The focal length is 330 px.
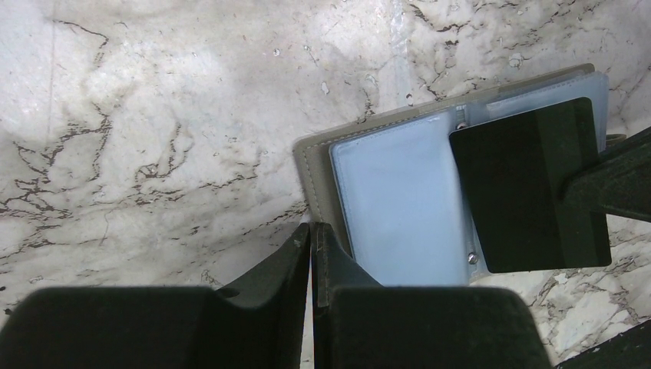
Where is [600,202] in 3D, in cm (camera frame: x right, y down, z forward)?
(11.3, 0.6, 13.6)

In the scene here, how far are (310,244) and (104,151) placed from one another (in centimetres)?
8.5

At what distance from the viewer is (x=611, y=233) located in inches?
8.66

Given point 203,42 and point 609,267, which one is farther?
point 609,267

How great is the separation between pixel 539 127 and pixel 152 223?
16.3cm

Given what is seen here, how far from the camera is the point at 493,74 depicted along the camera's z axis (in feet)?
0.53

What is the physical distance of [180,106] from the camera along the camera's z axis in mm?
124

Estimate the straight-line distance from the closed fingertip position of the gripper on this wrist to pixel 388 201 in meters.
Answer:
0.04

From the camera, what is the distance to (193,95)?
0.12m

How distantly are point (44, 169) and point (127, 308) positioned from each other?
118 millimetres

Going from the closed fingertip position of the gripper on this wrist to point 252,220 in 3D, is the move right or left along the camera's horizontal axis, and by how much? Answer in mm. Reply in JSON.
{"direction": "left", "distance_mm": 25}

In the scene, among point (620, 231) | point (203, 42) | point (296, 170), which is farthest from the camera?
point (620, 231)

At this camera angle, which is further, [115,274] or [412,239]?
[412,239]

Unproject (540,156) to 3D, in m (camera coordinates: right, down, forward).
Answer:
(0.091, -0.014, 0.143)

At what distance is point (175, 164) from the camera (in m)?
0.13

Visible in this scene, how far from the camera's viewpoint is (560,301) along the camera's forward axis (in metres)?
0.22

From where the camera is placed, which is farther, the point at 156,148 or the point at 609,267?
the point at 609,267

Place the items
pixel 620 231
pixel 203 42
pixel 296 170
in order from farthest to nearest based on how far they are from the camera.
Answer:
1. pixel 620 231
2. pixel 296 170
3. pixel 203 42

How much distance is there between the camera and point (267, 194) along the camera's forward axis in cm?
14.3

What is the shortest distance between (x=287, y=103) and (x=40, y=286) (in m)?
0.12

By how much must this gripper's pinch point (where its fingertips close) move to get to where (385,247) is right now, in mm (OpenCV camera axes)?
(34, 9, 7)

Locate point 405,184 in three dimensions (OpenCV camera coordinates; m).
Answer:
(0.035, -0.002, 0.152)

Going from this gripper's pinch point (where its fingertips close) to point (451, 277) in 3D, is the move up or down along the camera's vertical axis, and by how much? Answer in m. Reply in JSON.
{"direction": "down", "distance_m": 0.027}

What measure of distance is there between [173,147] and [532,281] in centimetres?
21.8

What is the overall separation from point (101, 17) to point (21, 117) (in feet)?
0.14

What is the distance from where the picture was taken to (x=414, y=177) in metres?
0.15

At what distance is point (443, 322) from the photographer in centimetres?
3.2
